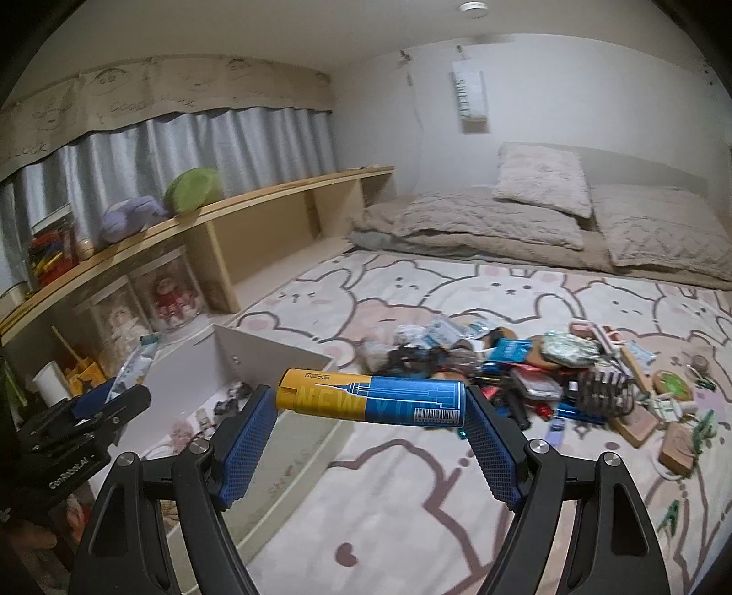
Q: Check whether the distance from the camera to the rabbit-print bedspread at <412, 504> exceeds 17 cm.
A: Yes
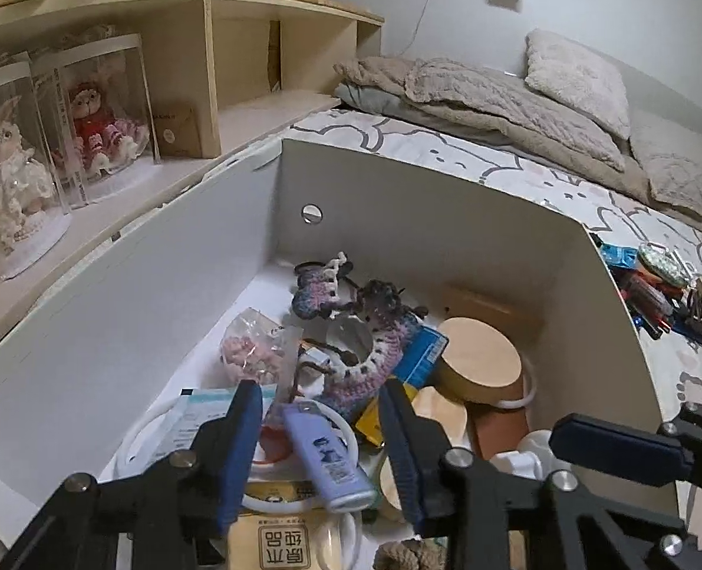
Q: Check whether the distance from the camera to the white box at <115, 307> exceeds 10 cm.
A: Yes
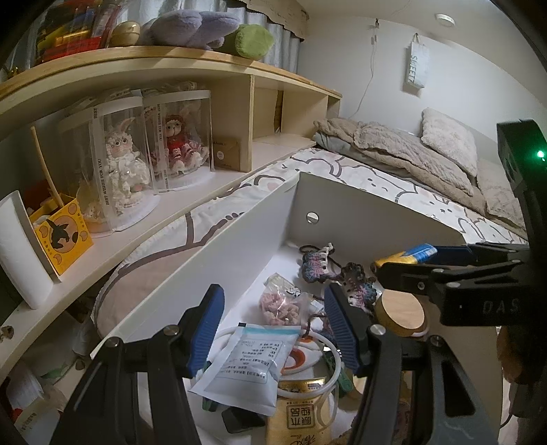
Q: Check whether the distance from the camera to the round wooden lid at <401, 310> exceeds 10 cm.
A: Yes
